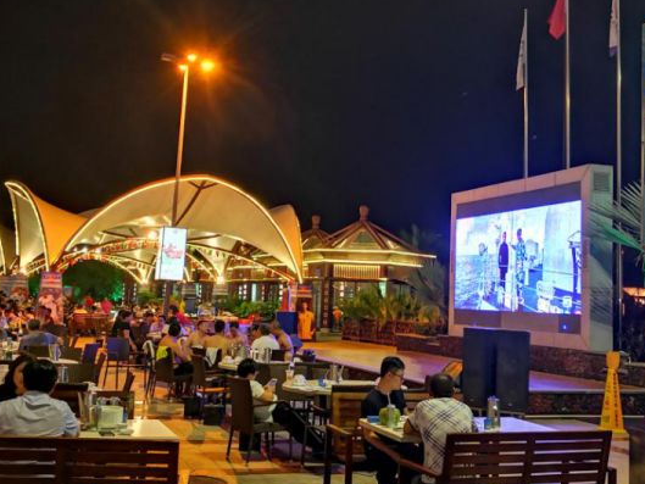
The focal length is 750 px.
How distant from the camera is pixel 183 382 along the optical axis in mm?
12145

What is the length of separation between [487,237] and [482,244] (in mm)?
229

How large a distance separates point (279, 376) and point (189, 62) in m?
11.7

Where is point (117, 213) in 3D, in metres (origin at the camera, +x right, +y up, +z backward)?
(-8.46, 1.15, -31.18)

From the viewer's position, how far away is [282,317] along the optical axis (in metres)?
25.9

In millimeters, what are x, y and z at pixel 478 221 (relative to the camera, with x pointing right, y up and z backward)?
(3590, 474, -17235)

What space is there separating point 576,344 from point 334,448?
28.5ft

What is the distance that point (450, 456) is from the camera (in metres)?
4.29

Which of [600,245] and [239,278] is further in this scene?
[239,278]

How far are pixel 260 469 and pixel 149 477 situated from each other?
139 inches

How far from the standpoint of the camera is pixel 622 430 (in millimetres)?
9799

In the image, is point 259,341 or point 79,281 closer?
point 259,341

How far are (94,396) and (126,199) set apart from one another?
2552 cm

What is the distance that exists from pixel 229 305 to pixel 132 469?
3332 cm

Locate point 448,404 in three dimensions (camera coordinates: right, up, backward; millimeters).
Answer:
(809, -1045, -4795)

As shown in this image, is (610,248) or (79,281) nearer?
(610,248)

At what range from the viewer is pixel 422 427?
15.5ft

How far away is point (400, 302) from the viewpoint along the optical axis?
2529 centimetres

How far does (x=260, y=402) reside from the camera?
733 cm

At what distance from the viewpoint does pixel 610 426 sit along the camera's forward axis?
9865 mm

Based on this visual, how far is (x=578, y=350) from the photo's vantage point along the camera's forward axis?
45.4 ft

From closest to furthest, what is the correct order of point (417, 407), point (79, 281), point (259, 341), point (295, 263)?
point (417, 407), point (259, 341), point (295, 263), point (79, 281)

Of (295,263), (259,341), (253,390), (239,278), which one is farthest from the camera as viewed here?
(239,278)
